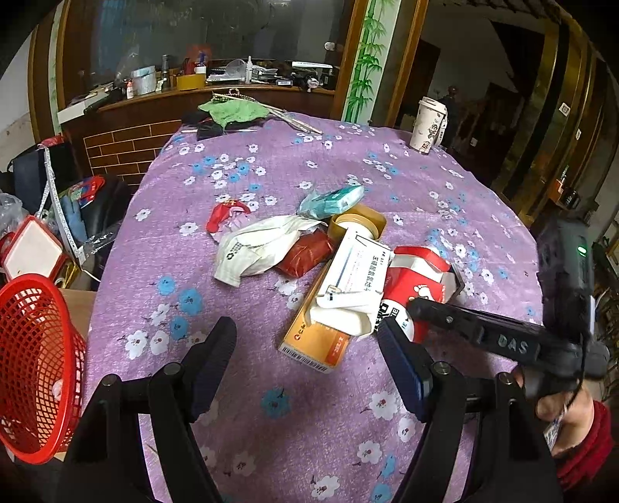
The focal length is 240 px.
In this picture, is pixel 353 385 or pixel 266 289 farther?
pixel 266 289

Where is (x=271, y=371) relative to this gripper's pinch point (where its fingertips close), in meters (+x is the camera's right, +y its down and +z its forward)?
(-0.028, 0.056, 0.043)

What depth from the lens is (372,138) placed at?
0.626 meters

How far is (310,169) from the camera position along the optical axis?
0.410 m

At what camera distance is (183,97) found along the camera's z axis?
594 mm

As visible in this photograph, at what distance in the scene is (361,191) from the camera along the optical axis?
0.887 ft

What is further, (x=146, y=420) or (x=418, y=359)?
(x=146, y=420)

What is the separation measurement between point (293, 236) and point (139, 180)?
3.114ft

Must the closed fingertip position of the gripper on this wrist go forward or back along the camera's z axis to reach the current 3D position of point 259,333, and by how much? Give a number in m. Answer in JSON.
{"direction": "forward", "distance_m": 0.064}

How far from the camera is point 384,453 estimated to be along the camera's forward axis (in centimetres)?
13.1

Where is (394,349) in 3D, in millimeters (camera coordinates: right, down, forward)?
(37, 39, 92)

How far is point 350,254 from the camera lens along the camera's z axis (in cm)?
22.3

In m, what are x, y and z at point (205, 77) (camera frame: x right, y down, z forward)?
(-0.361, -0.635, 0.603)

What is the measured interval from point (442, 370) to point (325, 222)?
229mm

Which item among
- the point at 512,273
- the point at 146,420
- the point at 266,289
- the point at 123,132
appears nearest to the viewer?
the point at 146,420

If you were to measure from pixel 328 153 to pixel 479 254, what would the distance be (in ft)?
1.154

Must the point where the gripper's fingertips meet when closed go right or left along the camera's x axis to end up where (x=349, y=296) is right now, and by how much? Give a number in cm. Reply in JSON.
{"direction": "right", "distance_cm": 3.1}

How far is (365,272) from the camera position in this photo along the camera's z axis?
0.694ft

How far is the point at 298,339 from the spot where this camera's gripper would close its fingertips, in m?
0.048

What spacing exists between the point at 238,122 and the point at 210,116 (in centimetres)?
8.0

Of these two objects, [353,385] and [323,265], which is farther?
[323,265]

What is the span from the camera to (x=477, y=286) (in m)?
0.278

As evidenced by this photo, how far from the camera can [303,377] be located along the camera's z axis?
174 mm

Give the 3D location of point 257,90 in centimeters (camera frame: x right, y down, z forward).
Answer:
(-17.4, -58.2, 66.6)

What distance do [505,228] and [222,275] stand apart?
61.0 cm

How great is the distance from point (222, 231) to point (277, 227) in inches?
2.47

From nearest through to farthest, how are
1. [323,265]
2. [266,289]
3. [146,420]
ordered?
[146,420] → [266,289] → [323,265]
